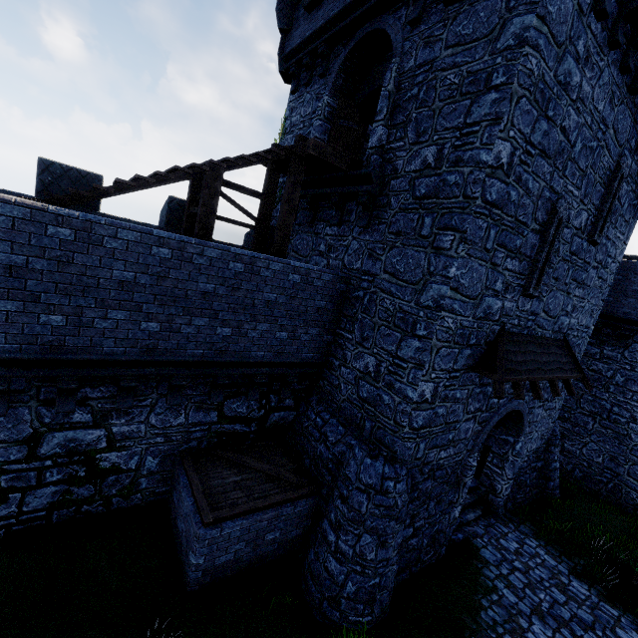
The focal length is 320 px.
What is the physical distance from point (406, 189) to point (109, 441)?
883 centimetres

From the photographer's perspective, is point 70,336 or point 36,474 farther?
point 36,474

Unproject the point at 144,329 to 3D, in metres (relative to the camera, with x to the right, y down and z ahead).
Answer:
(-3.48, 0.21, 6.34)

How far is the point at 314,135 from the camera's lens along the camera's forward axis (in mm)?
10680

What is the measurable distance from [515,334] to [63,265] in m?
10.1

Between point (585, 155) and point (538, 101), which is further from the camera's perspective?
point (585, 155)

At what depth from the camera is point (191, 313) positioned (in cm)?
677

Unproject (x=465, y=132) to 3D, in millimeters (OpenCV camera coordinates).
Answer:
(2936, -3758, 6414)

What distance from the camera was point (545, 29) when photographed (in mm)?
5730

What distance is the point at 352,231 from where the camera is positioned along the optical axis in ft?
29.3

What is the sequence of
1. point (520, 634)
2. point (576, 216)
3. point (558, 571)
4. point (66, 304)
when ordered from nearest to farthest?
point (66, 304) < point (520, 634) < point (576, 216) < point (558, 571)

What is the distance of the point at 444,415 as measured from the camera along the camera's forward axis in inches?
301

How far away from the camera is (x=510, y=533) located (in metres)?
10.4

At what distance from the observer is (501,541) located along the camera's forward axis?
32.3ft

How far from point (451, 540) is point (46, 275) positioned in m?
11.9

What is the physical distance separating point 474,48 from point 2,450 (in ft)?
39.7

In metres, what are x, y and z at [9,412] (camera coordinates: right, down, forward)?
(-5.77, 1.74, 5.94)

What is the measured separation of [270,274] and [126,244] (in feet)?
9.65

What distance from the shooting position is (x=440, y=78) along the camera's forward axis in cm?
702

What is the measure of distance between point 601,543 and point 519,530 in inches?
83.1

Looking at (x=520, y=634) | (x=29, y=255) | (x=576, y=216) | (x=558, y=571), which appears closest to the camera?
(x=29, y=255)

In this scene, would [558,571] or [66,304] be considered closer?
[66,304]

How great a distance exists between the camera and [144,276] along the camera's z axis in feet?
20.0
